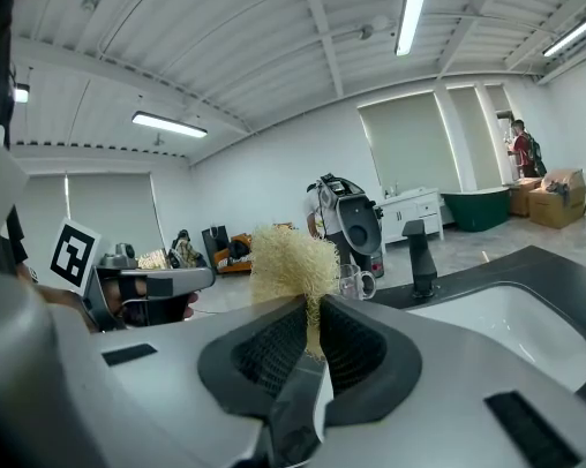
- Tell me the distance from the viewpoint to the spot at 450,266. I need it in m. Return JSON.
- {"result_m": 1.40}
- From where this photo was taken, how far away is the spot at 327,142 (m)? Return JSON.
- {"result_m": 2.76}
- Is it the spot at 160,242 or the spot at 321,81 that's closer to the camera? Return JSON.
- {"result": "spot at 321,81"}
